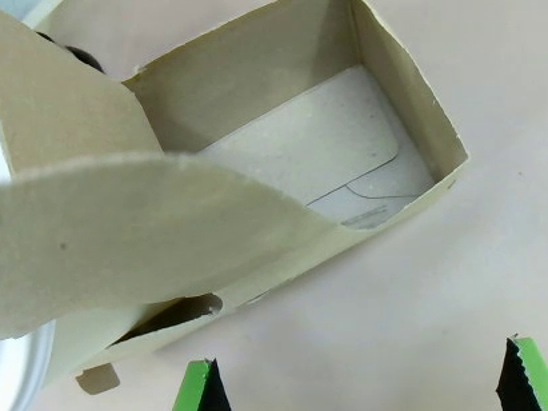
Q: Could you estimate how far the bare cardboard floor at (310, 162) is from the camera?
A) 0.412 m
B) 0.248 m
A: B
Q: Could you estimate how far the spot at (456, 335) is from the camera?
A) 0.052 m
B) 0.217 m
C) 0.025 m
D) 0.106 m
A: B
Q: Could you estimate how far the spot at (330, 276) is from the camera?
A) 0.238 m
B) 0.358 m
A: A
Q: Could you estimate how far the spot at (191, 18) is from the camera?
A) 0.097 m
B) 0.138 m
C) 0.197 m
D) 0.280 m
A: D
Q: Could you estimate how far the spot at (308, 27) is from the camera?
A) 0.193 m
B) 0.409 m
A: A
